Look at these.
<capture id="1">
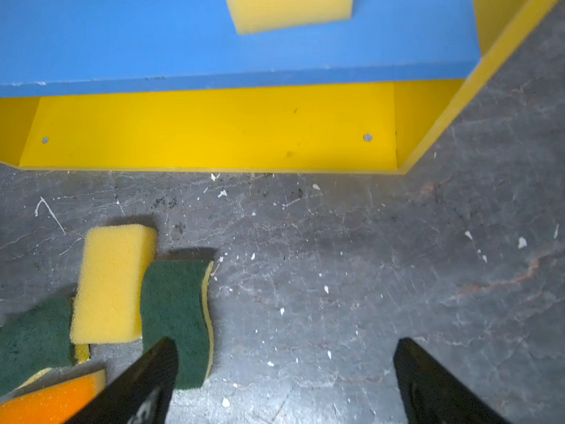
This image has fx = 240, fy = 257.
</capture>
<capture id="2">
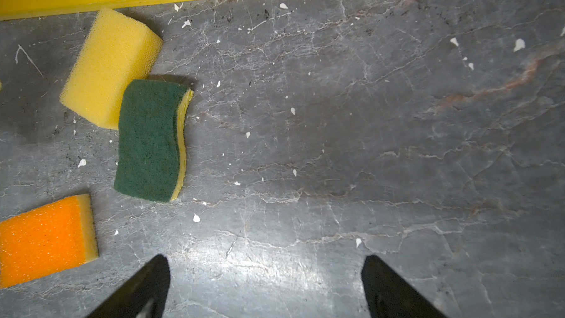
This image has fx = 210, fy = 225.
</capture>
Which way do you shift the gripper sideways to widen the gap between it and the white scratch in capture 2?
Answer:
right
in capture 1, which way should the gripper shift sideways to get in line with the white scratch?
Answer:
left
